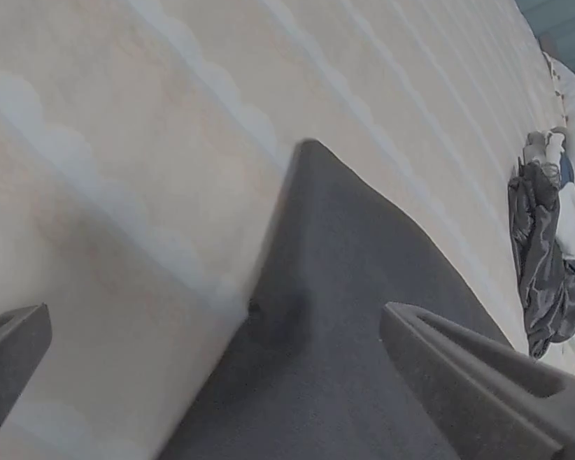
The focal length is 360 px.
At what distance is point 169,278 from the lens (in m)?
0.140

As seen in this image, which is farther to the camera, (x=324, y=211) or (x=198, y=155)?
(x=324, y=211)

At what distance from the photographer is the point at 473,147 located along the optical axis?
14.94 inches

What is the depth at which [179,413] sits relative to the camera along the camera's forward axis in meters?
0.138

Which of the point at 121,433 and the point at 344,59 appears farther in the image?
the point at 344,59

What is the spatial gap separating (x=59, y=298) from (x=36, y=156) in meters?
0.050

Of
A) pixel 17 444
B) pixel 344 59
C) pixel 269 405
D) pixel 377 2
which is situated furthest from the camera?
pixel 377 2

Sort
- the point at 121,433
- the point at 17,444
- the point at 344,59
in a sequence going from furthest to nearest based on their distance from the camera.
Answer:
the point at 344,59, the point at 121,433, the point at 17,444

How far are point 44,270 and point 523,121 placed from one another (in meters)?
0.730

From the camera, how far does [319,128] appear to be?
206mm

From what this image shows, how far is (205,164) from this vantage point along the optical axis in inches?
6.03

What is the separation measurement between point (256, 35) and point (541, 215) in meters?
0.431

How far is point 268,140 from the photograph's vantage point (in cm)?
18.0

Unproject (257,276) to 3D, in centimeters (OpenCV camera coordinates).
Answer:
(-1.4, 2.1, 16.9)

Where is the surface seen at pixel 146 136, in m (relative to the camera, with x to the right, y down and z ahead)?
(-0.056, -0.036, 0.135)

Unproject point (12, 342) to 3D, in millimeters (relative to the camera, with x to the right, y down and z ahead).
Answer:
(-63, 31, 73)

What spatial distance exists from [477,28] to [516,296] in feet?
1.298

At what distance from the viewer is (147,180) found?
0.442ft

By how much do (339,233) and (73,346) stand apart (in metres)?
0.126

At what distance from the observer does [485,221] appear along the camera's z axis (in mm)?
376

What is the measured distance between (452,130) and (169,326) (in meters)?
0.320

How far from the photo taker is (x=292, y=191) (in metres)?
0.178
